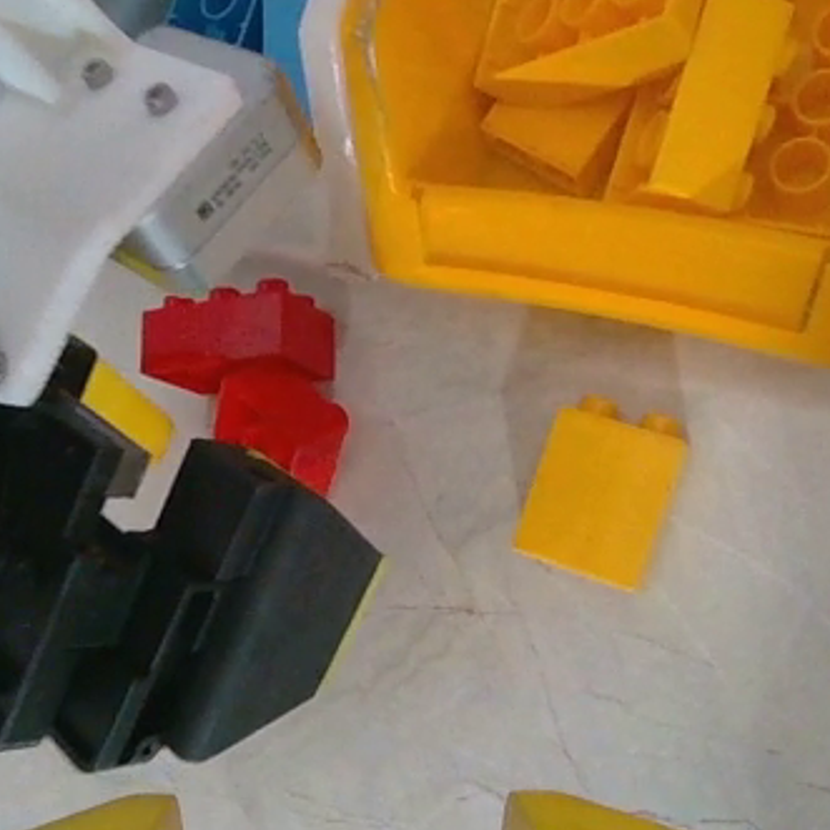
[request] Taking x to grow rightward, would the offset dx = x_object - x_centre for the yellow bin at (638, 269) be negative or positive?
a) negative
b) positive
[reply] b)
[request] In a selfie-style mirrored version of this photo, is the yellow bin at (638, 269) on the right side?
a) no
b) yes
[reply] a)
